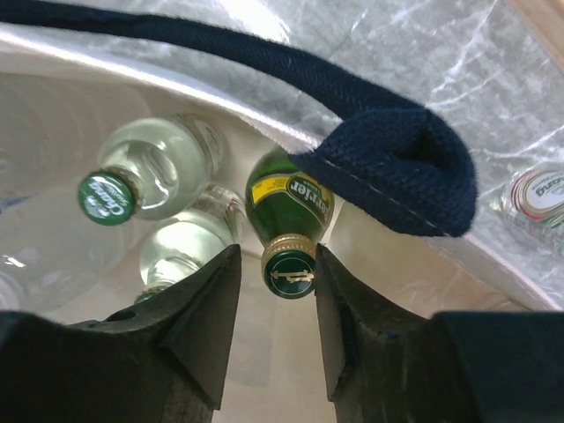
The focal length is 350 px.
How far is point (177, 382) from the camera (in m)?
0.07
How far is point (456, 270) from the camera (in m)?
0.13
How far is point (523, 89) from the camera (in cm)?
30.6
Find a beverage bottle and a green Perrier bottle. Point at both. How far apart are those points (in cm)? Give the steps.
Beverage bottle: pixel (159, 162), depth ≈ 19.8 cm
Green Perrier bottle: pixel (288, 206), depth ≈ 20.0 cm
Offset across the image ≈ 7.8 cm
Depth offset = 20.0 - 19.8 = 0.2 cm
Straight-line distance = √(offset across the image² + depth offset²) = √(7.8² + 0.2²) = 7.8 cm
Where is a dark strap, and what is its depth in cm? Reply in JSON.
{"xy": [394, 160], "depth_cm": 7.2}
